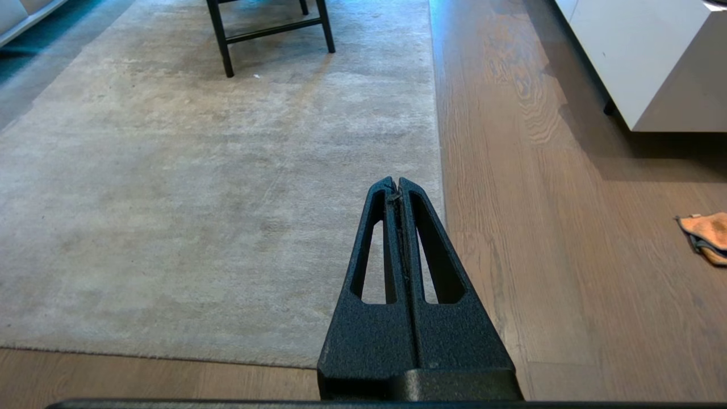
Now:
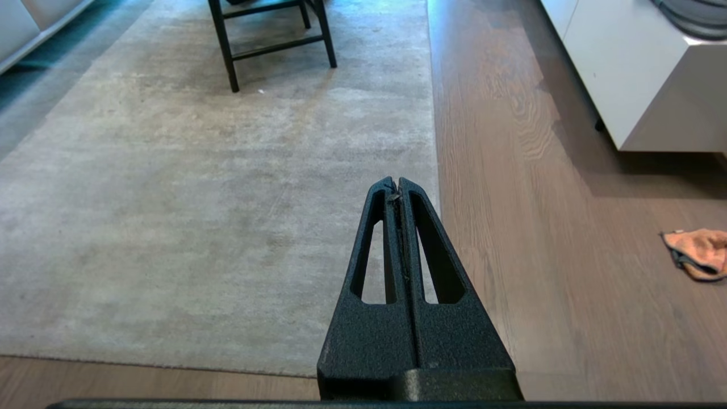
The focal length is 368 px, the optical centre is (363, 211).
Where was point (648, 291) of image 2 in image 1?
[665, 277]
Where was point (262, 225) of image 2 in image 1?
[256, 210]
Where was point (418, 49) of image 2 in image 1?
[419, 34]
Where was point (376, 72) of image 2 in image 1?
[375, 57]
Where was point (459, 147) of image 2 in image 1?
[462, 131]
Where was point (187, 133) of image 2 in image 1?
[179, 118]
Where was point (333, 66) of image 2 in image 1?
[331, 51]
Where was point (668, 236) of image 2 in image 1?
[684, 220]
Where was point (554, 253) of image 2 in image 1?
[564, 238]
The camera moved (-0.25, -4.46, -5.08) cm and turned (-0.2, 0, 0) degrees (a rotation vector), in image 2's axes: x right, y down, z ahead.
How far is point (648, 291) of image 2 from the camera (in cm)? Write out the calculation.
Same point in image 1: (665, 277)
Lens distortion: small
With the camera's turn undone = (665, 277) rotated by (0.2, 0, 0) degrees = (665, 276)
Disparity in x = 665 - 648 = 17 px
Pixels from centre = 665 - 363 = 302 px
Depth = (focal length * move right - pixels from centre * move ahead) / disparity = (368 * (-0.25) - 302 * (-5.08)) / 17 = (-92 - (-1534.16)) / 17 = 1442.16 / 17 = 84.8 cm
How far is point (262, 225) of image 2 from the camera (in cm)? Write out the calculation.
Same point in image 1: (256, 210)
Lens distortion: small
With the camera's turn undone = (256, 210) rotated by (0.2, 0, 0) degrees = (256, 209)
Disparity in y = 209 - 225 = -16 px
Pixels from centre = 209 - 211 = -2 px
Depth = (focal length * move down - pixels from centre * move ahead) / disparity = (368 * (-4.46) - (-2) * (-5.08)) / (-16) = (-1641.28 - 10.16) / (-16) = -1651.44 / (-16) = 103.2 cm
